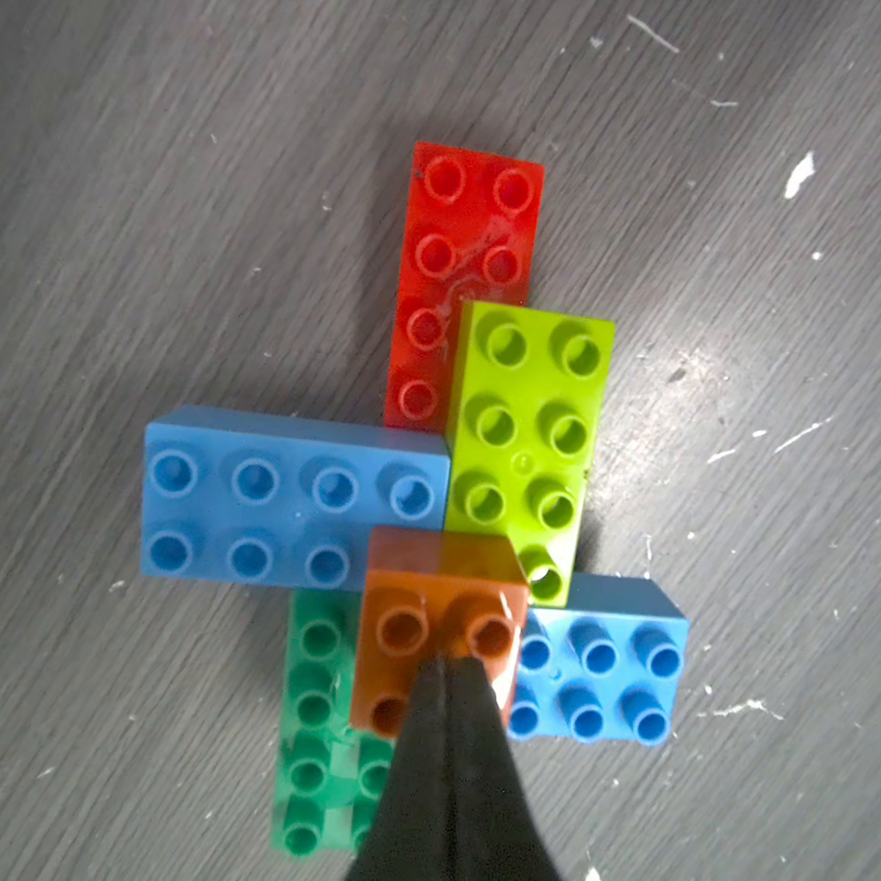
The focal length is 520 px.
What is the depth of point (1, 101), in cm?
12.8
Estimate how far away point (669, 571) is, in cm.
16.7
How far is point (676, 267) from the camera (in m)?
0.152
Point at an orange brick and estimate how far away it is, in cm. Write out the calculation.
Pixel: (437, 575)
Opposite edges: (359, 629), (517, 645)
Size in the image = sqrt((517 - 359)^2 + (645 - 629)^2) = 159 px
True size ≈ 2.9 cm
Distance from the camera = focal length * true size / size in the image = 520 * 2.9 / 159 = 9.5 cm
